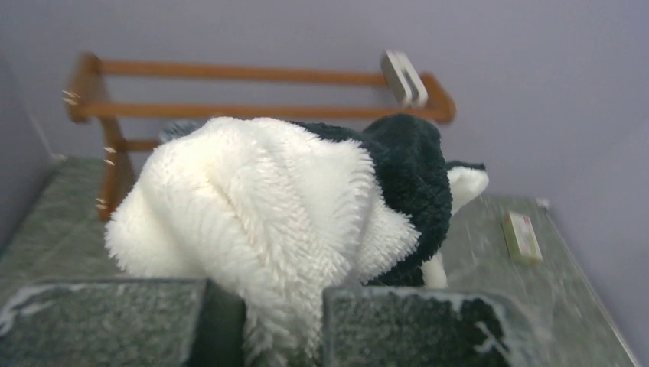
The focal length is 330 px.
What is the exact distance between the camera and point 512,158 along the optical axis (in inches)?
29.82

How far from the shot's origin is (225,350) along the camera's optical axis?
3.6 cm

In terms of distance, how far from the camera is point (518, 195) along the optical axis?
2.816 ft

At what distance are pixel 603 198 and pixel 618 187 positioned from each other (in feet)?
0.12

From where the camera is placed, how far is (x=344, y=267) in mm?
69

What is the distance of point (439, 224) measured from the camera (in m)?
0.09

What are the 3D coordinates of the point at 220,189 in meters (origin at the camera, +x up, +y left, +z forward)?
(-0.001, 0.023, 0.074)

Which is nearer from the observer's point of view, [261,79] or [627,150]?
[261,79]

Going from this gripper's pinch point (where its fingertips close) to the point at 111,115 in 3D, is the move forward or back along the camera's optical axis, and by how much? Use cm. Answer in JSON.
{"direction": "forward", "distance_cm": 21.7}

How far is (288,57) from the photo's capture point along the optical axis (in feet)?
1.79

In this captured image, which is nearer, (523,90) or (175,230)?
(175,230)

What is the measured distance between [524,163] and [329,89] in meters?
0.52

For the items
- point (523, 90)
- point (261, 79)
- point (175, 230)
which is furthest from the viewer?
point (523, 90)

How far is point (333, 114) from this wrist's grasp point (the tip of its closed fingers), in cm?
31.5

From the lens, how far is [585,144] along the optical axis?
0.73 meters

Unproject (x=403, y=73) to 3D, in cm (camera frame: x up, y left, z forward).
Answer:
(17.1, -12.3, 50.4)

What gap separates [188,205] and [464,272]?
27.44 inches

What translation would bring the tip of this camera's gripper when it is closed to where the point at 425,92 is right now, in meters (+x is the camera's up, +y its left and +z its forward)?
(0.153, -0.156, 0.332)

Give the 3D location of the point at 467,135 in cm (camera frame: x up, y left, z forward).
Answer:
(10.6, -30.8, 70.2)

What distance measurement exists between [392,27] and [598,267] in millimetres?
714

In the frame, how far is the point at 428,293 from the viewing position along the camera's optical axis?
34 millimetres

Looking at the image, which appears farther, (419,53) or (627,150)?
(627,150)

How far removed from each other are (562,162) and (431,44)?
48.3 cm

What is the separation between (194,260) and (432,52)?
58.3 cm

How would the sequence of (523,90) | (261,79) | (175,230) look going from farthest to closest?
(523,90) > (261,79) > (175,230)

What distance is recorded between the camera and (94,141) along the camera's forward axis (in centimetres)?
65.0

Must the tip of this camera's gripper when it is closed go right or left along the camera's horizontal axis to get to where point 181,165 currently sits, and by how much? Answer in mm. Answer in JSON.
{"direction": "left", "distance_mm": 28}
